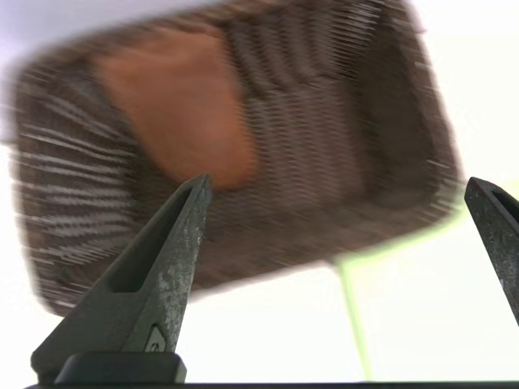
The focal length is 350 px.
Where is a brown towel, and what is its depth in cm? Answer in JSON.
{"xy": [167, 77], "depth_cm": 22.6}
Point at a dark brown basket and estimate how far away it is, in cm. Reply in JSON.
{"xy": [355, 185], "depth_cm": 32.4}
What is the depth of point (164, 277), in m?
0.08
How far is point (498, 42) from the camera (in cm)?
35.6
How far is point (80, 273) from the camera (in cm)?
25.0
